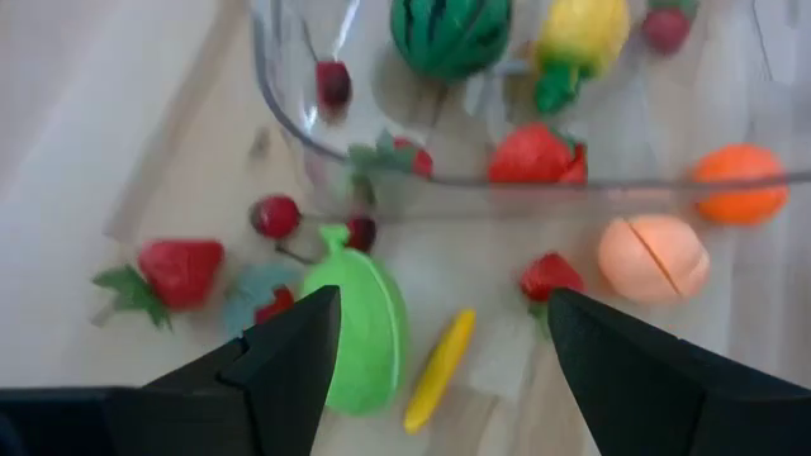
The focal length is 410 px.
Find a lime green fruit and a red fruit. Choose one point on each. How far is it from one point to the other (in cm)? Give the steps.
Lime green fruit: at (373, 340), depth: about 16.6 cm
Red fruit: at (179, 261), depth: about 16.9 cm
Difference across the image: about 8.7 cm
Depth difference = 16.9 - 16.6 = 0.3 cm
Total distance = sqrt(difference across the image^2 + depth difference^2) = sqrt(8.7^2 + 0.3^2) = 8.7 cm
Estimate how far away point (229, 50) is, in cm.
21.8
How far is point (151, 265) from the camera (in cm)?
16.5
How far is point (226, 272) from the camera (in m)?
0.196
